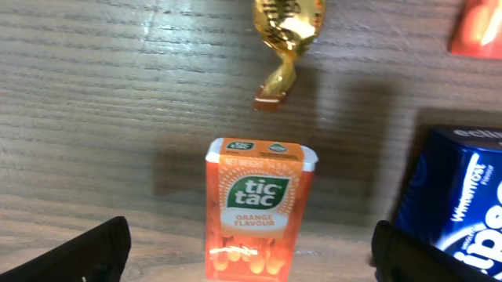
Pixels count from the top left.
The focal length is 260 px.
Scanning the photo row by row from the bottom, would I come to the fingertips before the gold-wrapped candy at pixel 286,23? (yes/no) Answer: Yes.
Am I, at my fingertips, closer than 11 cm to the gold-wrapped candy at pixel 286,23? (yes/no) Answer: Yes.
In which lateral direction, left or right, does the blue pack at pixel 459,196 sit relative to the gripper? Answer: Right.
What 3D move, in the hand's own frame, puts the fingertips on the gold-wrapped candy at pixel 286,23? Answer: 1.1 cm right, 7.3 cm up and 1.1 cm forward.
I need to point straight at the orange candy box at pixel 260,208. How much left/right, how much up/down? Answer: 0.5 cm right and 1.4 cm up.
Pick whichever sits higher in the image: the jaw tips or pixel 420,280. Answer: The jaw tips.
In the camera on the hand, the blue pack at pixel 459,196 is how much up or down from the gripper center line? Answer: 2.3 cm up.
